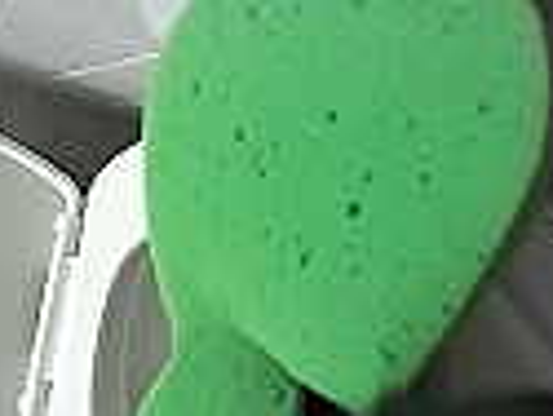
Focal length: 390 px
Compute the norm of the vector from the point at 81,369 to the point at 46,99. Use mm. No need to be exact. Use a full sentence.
As the crow flies, the point at 81,369 to the point at 46,99 is 506 millimetres.
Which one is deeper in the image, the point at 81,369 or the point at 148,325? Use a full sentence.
Of the point at 148,325 and the point at 81,369, the more distant from the viewpoint is the point at 148,325.
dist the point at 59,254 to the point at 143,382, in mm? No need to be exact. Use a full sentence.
From the point at 59,254 to the point at 143,382 it is 162 millimetres.
